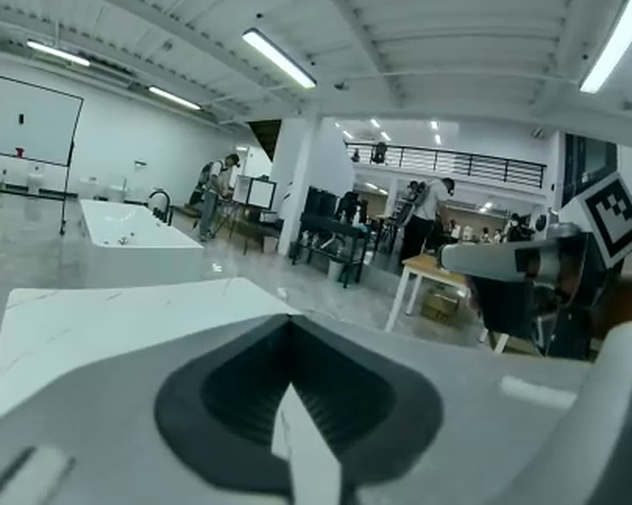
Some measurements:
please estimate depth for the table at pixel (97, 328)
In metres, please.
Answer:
0.365 metres
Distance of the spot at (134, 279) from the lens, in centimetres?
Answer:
131.9 centimetres
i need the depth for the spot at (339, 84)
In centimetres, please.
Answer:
251.3 centimetres
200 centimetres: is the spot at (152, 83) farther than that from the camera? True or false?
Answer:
True
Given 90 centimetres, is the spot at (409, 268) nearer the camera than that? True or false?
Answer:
False
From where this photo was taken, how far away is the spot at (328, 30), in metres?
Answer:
1.842 metres
